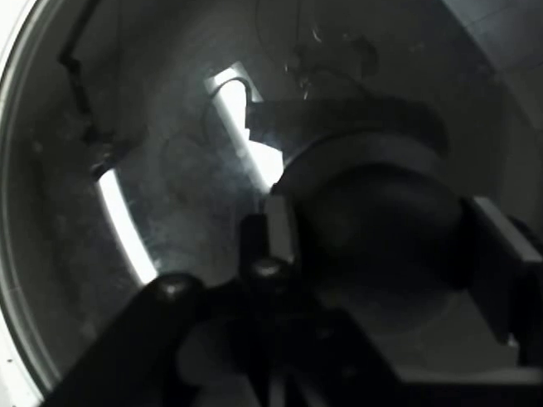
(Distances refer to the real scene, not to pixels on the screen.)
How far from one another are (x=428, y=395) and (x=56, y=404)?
54 mm

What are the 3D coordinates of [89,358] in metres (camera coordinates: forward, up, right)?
(0.099, -0.025, -0.029)

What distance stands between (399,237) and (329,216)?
1.8cm

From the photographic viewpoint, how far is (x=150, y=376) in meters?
0.095

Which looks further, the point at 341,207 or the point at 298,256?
the point at 341,207

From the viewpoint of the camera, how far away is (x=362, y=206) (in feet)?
0.507

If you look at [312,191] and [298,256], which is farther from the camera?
[312,191]

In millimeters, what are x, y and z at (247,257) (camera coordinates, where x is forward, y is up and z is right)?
(139, -12, -6)

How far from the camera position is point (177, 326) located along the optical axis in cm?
10.7

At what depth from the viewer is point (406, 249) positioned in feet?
0.504

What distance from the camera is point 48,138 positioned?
0.222 m

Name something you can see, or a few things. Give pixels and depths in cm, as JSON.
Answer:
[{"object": "dark knob", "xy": [382, 220], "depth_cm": 15.3}]

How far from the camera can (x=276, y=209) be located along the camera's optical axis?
6.18 inches

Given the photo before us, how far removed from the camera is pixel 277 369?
99 millimetres

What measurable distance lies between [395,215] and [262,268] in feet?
0.145

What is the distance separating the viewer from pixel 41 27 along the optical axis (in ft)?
0.693

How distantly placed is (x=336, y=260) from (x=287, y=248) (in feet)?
0.073
